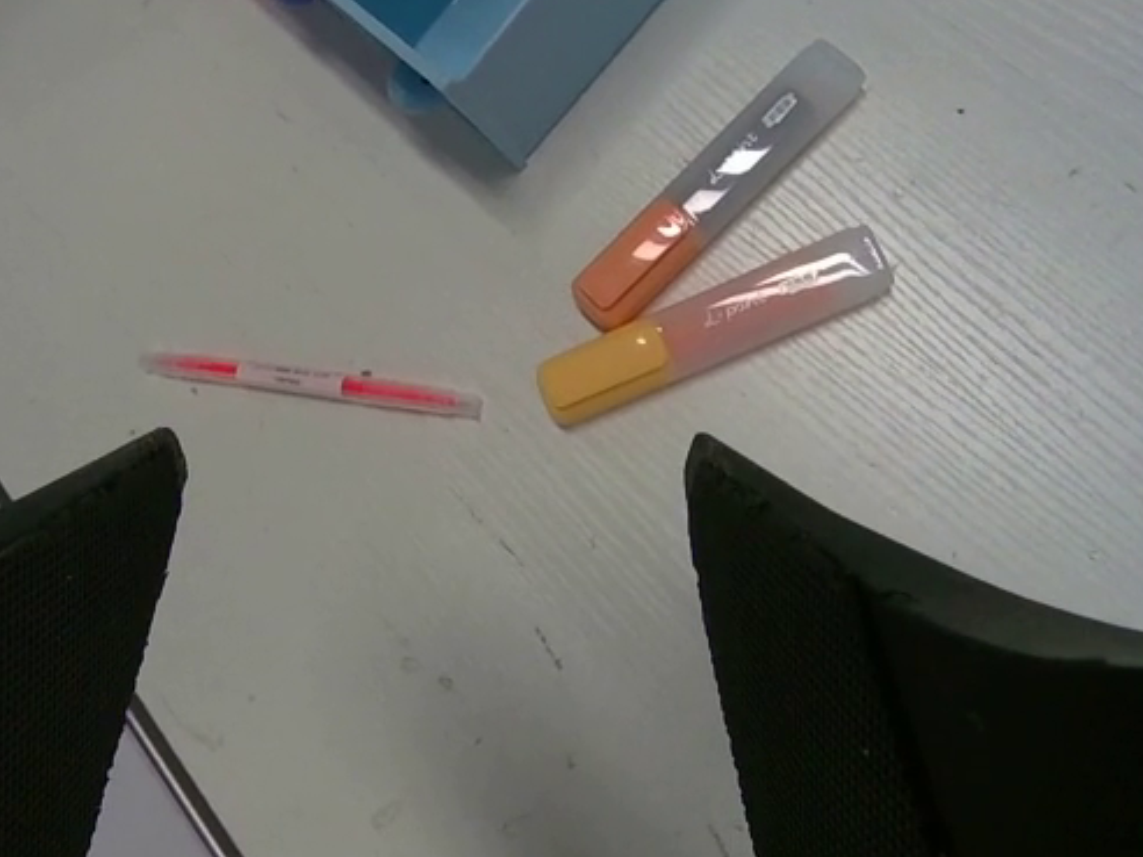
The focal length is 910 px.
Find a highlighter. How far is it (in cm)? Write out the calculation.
Location: (823, 82)
Opposite edges: (588, 315), (846, 58)
Apparent size = sqrt((846 - 588)^2 + (315 - 58)^2) = 364 px
True size ≈ 11.8 cm
Depth = focal length * true size / apparent size = 910 * 11.8 / 364 = 29.5 cm
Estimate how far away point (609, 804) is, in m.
0.29
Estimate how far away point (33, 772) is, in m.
0.10
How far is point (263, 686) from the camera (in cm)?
34.5
